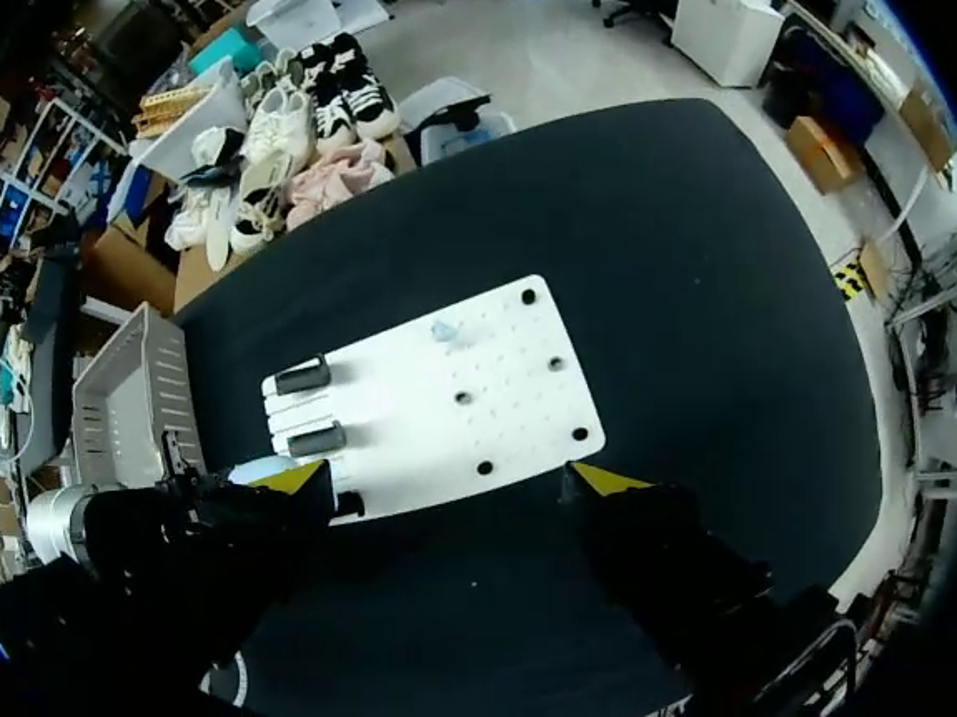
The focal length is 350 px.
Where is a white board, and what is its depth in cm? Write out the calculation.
Pixel: (420, 441)
Edges: (397, 327), (461, 498)
Span in the image = √((461 - 397)² + (498 - 327)²) = 183 px
Actual span ≈ 16.0 cm
Depth = focal length · actual span / span in the image = 350 · 16.0 / 183 = 30.6 cm
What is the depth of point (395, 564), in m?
0.272
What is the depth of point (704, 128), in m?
0.306
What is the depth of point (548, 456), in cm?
26.3
